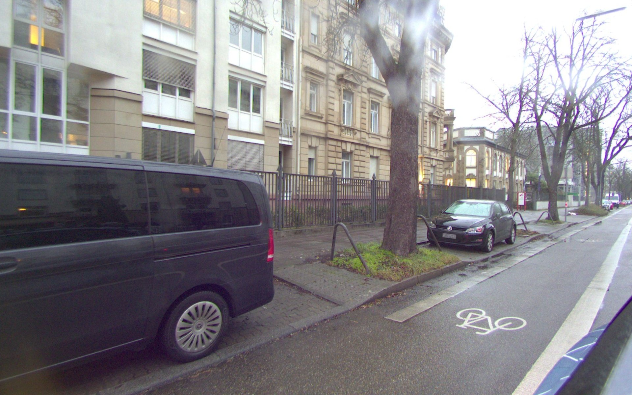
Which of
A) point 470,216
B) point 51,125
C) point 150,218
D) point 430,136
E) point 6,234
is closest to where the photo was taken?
point 6,234

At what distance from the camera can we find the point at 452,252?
8.61m

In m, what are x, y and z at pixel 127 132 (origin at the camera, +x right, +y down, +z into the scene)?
(-7.01, -2.24, 12.44)

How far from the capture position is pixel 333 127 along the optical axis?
20.3 meters

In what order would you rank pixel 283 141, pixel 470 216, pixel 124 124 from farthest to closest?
pixel 283 141, pixel 124 124, pixel 470 216

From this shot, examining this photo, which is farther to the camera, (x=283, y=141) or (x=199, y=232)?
(x=283, y=141)

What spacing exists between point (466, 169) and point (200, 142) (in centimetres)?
3525

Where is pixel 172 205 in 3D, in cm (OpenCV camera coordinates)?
(-125, 10, 292)

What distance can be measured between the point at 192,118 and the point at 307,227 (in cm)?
753

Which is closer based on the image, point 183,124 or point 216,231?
point 216,231

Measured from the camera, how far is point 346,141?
21.3m

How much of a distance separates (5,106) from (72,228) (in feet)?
41.3

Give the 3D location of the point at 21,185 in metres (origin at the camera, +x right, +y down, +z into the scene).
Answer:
(-2.01, -0.06, 2.27)

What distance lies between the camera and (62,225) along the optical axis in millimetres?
2361

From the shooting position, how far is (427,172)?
29093mm

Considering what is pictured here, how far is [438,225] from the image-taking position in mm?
9734

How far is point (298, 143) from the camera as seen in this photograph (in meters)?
18.6

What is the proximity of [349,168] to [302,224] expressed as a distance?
39.4 feet

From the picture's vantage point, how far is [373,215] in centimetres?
1377

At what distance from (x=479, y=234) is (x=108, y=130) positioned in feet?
42.5

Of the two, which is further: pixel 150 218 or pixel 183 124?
pixel 183 124

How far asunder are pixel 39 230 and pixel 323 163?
59.2 ft

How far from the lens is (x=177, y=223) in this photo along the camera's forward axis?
9.62ft
